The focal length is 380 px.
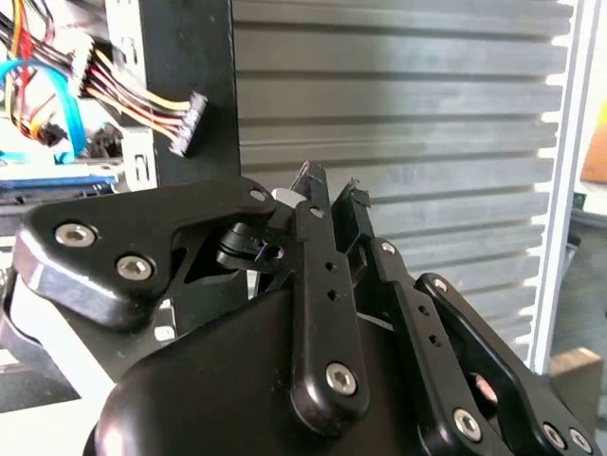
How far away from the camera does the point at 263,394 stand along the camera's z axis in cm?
6.4

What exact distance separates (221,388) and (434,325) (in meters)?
0.057

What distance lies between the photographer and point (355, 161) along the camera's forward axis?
0.367 meters

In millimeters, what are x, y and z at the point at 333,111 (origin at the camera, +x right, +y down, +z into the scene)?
(29, -107, 350)

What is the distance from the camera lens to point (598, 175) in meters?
1.334

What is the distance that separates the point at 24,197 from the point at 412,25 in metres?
0.343

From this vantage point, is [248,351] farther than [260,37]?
No

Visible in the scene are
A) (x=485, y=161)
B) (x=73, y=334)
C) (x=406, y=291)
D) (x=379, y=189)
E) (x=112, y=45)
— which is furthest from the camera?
(x=485, y=161)

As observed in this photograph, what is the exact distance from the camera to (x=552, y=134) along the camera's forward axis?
1.383ft

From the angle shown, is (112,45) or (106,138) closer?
(112,45)

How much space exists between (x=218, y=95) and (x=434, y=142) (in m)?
0.287

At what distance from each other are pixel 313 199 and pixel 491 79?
35.1cm

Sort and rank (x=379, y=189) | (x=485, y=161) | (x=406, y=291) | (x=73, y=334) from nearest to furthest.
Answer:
(x=73, y=334)
(x=406, y=291)
(x=379, y=189)
(x=485, y=161)

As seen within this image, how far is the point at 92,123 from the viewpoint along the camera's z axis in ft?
0.956

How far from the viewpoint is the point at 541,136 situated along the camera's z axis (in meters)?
0.418

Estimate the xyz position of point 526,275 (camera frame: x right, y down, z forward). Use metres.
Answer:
(0.277, 0.062, 0.459)

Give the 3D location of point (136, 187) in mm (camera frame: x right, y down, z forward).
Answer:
(-72, -17, 163)

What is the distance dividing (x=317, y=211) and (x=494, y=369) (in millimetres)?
67

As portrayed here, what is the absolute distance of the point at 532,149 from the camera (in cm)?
41.9

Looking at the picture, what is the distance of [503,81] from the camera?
1.280 ft

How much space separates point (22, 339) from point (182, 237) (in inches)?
1.53

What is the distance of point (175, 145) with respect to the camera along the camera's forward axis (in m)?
0.145

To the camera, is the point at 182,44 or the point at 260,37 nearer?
the point at 182,44
